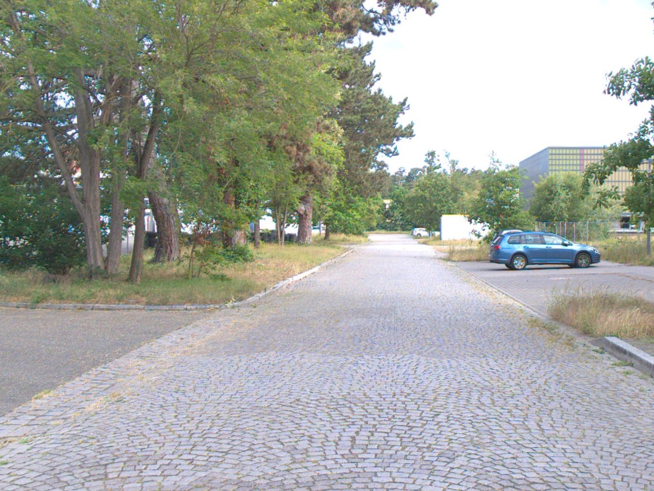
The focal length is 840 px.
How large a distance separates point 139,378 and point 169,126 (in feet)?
30.4

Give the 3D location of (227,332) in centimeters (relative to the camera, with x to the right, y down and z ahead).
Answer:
(-159, 133, 1355)

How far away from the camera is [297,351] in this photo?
1077 centimetres

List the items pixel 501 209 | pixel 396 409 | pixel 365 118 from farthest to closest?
pixel 365 118 > pixel 501 209 > pixel 396 409

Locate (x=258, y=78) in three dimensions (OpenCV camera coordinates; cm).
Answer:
(-145, -339, 1791)

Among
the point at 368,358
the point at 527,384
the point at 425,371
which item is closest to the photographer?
the point at 527,384

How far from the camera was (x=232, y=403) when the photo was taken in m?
7.64

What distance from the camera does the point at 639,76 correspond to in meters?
13.5

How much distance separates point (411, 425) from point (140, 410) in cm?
244

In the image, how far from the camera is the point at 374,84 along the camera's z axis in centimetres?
5623

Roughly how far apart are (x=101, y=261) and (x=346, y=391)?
12.5 metres

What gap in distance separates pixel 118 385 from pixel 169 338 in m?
3.75

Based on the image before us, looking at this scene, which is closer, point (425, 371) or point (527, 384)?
point (527, 384)

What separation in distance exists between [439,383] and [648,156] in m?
7.43

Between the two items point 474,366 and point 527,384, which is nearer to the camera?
point 527,384

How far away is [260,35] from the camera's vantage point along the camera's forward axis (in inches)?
559

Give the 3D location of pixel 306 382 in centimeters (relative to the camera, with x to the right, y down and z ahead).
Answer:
(-21, 133, 862)

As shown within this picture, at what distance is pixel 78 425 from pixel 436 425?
2926 millimetres

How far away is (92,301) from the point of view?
55.1ft

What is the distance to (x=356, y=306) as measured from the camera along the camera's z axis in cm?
1740

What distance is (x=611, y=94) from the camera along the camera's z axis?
1433cm

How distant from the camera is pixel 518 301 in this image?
20.0 metres

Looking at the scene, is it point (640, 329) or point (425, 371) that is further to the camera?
point (640, 329)
